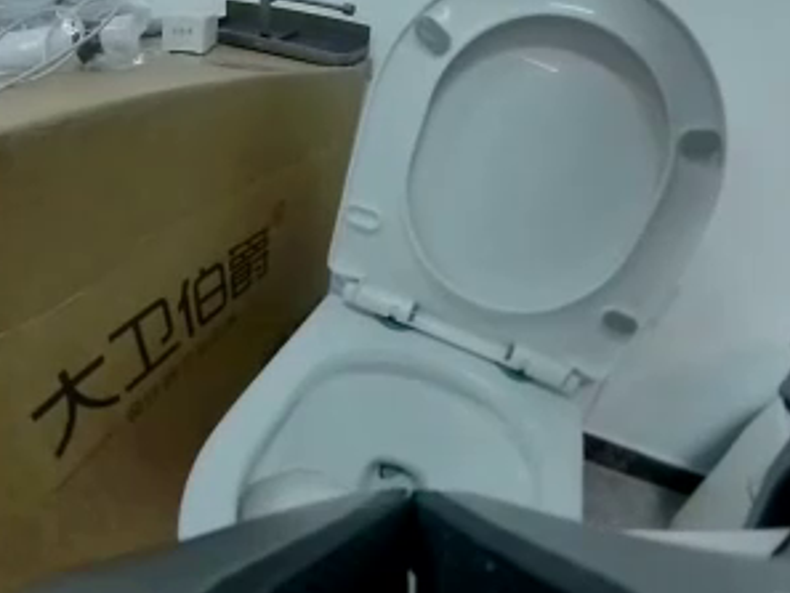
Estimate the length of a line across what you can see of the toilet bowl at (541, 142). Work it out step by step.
Physical size ≈ 34.9 cm
Opposite edges: (337, 227), (617, 358)
Size in pixels = sqrt((617 - 337)^2 + (358 - 227)^2) = 309 px
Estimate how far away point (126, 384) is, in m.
0.336
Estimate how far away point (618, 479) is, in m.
0.845
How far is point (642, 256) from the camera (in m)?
0.365
